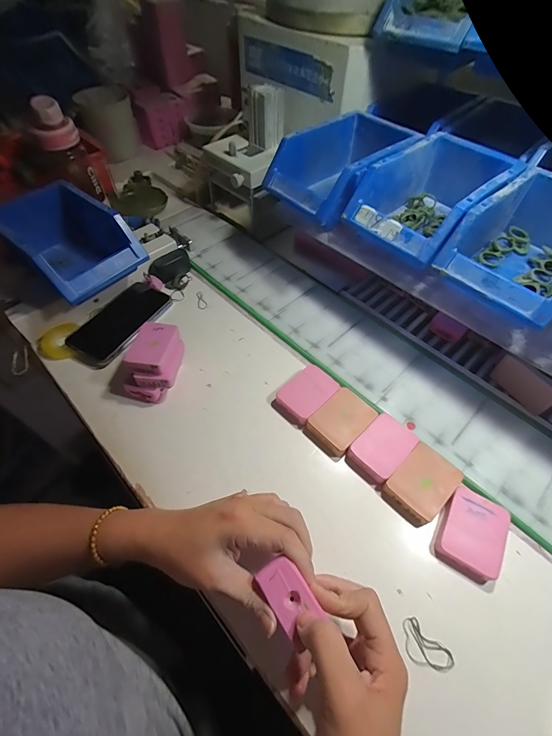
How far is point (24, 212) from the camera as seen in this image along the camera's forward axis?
1.640ft

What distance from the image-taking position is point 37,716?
6.94 inches

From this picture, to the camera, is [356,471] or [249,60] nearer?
[356,471]

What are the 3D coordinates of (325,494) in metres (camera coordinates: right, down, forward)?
(0.053, 0.136, 0.362)

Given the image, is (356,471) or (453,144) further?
(453,144)

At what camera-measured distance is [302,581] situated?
25.2cm

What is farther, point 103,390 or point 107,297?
point 107,297

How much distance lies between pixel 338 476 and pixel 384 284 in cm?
32.3

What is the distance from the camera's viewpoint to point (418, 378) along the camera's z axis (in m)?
0.438

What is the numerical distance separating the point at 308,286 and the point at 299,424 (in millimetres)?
239

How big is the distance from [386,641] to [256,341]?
0.352m

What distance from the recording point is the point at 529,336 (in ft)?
1.135

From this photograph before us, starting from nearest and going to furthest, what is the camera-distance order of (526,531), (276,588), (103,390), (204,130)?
(276,588) → (526,531) → (103,390) → (204,130)

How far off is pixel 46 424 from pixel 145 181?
0.643m

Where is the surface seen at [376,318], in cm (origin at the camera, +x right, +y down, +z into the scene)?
(14.9, -7.3, 50.3)

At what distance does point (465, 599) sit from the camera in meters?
0.308

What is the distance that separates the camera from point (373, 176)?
0.395 m

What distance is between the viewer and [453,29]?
0.390m

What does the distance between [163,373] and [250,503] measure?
19.1 cm

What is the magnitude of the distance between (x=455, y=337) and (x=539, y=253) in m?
0.133

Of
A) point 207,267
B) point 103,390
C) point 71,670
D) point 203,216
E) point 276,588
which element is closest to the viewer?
point 71,670

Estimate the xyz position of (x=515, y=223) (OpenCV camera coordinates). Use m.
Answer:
(0.304, -0.183, 0.429)

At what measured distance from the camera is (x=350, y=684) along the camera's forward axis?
197 millimetres
